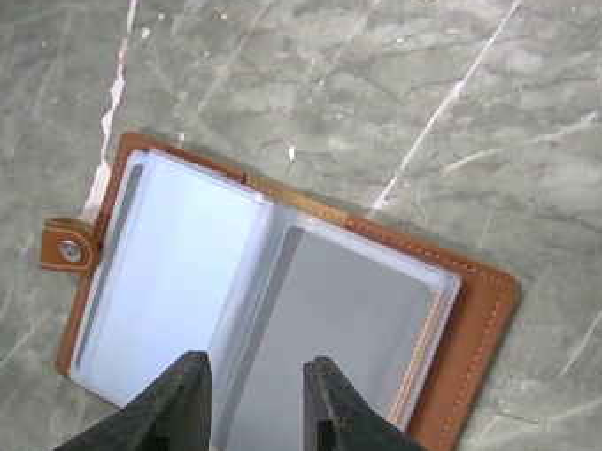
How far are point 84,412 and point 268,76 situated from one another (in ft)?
0.513

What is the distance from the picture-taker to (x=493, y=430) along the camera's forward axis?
0.212 metres

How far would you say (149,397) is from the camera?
0.377 feet

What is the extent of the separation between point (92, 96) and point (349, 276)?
0.452 ft

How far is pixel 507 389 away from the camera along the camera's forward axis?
210 millimetres

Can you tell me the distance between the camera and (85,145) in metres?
0.288

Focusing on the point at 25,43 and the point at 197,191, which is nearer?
the point at 197,191

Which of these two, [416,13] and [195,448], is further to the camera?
[416,13]

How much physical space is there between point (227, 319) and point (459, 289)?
0.082 meters

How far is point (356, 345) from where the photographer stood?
22.3 centimetres

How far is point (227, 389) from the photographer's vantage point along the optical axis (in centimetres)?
24.3

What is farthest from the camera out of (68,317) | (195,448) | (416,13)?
(68,317)

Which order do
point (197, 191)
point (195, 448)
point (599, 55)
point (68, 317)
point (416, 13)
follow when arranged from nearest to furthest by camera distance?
point (195, 448) → point (599, 55) → point (416, 13) → point (197, 191) → point (68, 317)

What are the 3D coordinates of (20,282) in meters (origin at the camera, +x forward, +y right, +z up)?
(0.302, -0.124, -0.025)

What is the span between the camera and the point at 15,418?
11.88 inches

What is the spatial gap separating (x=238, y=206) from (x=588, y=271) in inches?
4.51

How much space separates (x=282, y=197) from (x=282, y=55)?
50mm

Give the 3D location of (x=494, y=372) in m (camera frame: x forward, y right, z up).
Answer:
(0.212, 0.060, -0.045)

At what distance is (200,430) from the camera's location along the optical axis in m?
0.137

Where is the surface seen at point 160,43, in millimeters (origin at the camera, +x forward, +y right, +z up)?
(273, -54, 70)

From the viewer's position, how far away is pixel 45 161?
0.298 metres

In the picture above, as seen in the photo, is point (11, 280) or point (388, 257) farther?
point (11, 280)

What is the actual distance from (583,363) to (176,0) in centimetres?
19.3
